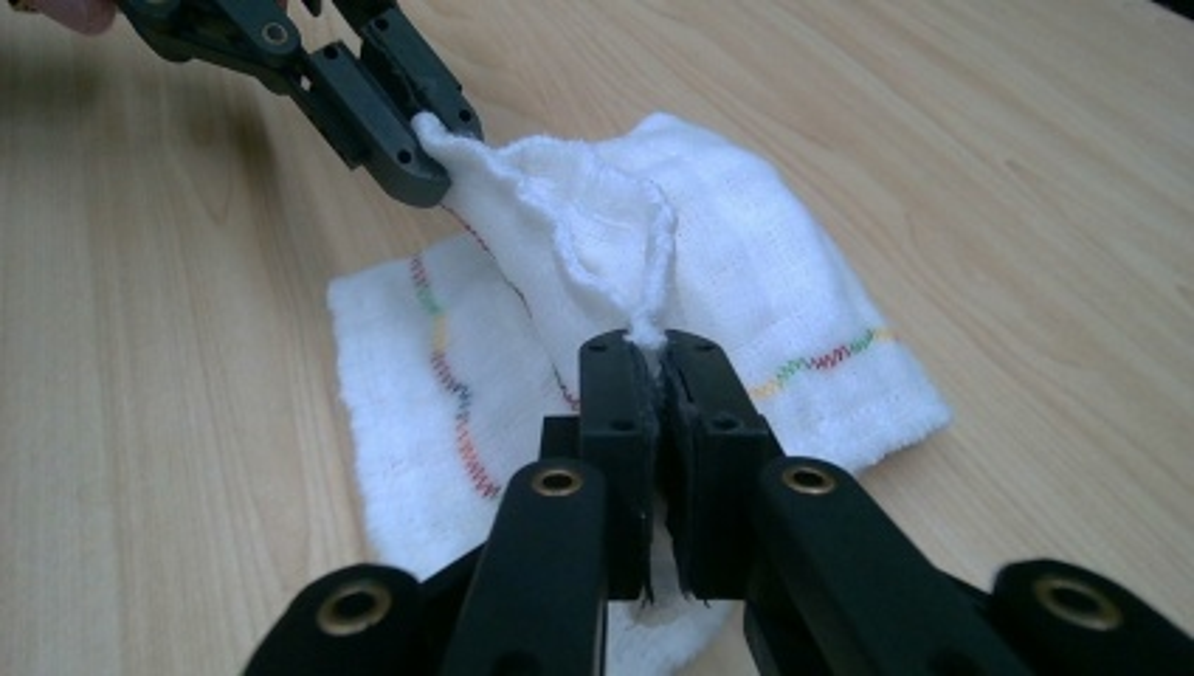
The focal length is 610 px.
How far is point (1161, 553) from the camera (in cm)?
16.0
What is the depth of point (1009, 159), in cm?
25.3
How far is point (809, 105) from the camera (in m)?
0.270
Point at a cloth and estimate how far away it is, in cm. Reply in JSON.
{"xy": [643, 232], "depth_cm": 11.5}
